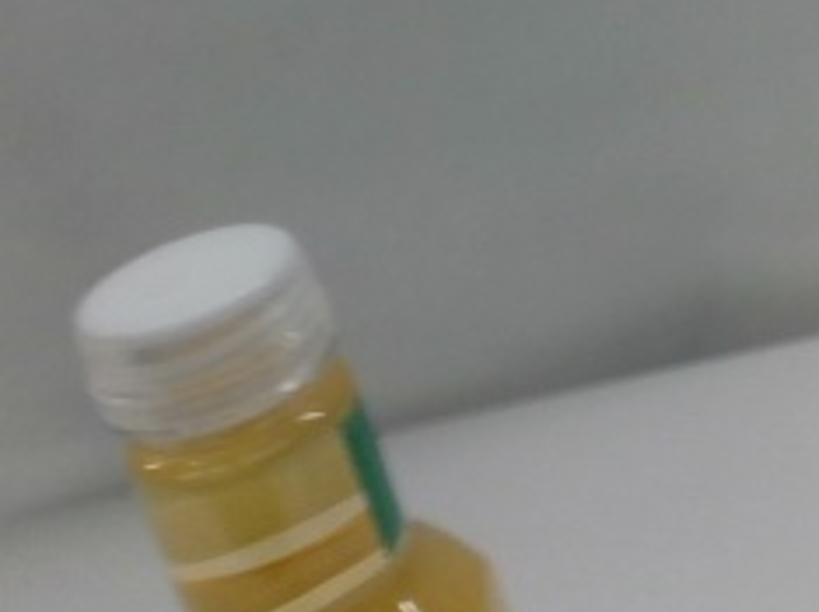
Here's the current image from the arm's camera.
Give me the width of the white cap, please. Give it in inches. Tell me briefly. I'd put it at 1.5 inches.
Camera-to-white cap range? Give it in inches. Tell me briefly. The white cap sits about 9.4 inches away.
